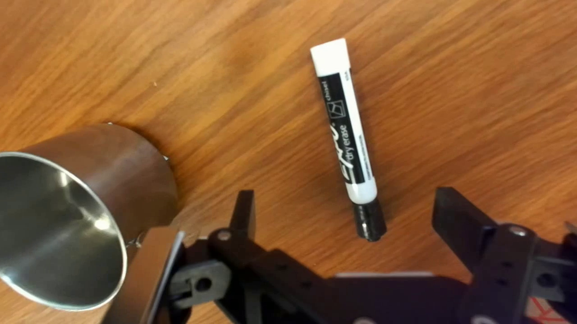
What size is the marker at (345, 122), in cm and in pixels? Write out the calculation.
Physical size ≈ 12.5 cm
Opposite edges: (327, 42), (374, 241)
Size in pixels = √((374 − 327)² + (241 − 42)²) = 204 px
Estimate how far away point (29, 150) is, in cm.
16.1
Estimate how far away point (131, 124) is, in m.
0.226
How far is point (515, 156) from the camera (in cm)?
19.8
